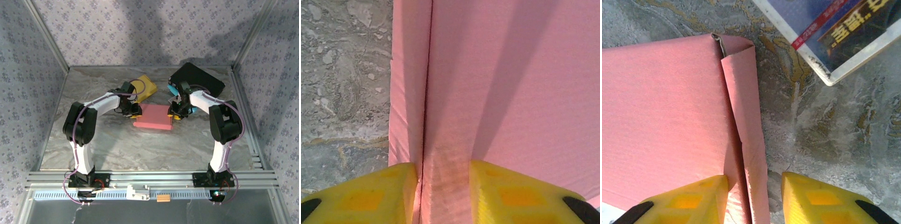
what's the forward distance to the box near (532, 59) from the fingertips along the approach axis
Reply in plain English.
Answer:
The box near (532, 59) is 1.3 inches ahead.
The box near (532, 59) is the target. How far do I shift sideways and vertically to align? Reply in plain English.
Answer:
1.6 inches to the right and 1.4 inches up, roughly.
